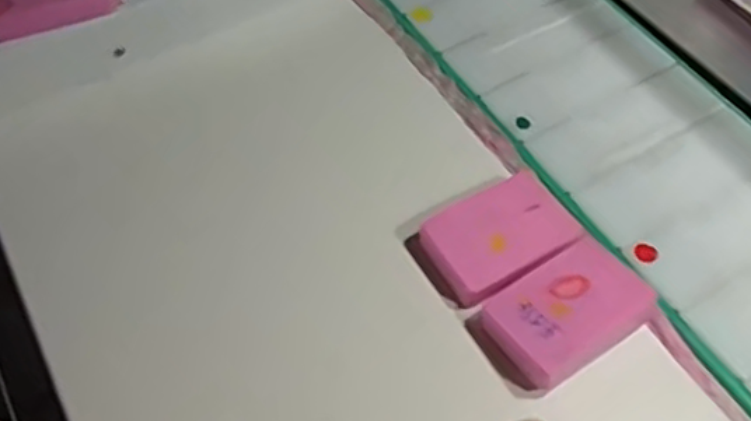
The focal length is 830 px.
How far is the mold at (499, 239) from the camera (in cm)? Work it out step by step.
Edges: (431, 274), (554, 196)
Physical span ≈ 7.1 cm
Span in pixels = √((554 - 431)² + (274 - 196)²) = 146 px
Depth = focal length × physical span / span in pixels = 830 × 7.1 / 146 = 40.4 cm
